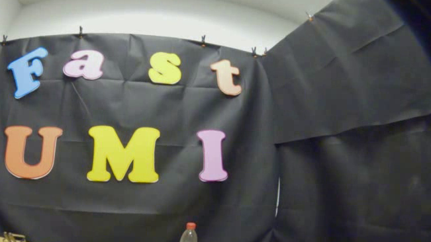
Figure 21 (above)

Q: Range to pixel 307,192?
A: 1000 millimeters
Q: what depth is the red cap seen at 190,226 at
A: 637 millimeters
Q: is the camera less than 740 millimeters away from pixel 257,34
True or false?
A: false
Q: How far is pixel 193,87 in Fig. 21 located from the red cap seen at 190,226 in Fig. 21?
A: 878 millimeters
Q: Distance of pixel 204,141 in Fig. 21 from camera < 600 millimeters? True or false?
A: false
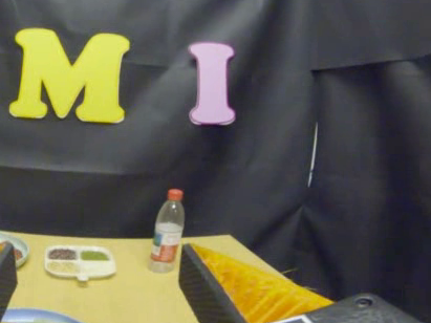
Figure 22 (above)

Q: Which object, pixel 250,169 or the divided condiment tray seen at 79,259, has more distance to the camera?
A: pixel 250,169
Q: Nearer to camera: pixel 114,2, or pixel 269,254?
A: pixel 114,2
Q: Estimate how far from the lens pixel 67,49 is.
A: 898 millimeters
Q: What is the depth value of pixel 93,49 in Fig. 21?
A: 1090 millimeters
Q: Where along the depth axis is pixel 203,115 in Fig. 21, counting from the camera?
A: 1205 millimeters
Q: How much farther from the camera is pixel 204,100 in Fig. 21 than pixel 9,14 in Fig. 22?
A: 444 millimeters
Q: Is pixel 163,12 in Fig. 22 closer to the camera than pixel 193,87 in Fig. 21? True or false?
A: true
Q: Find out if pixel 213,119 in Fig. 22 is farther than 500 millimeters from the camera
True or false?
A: true
